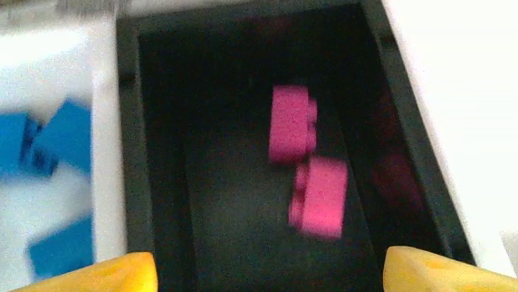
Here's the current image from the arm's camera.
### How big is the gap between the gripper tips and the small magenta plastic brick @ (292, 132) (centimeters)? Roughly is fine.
roughly 10 cm

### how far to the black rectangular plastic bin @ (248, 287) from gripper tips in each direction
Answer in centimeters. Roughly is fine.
That's 1 cm to the left, 8 cm down and 7 cm forward.

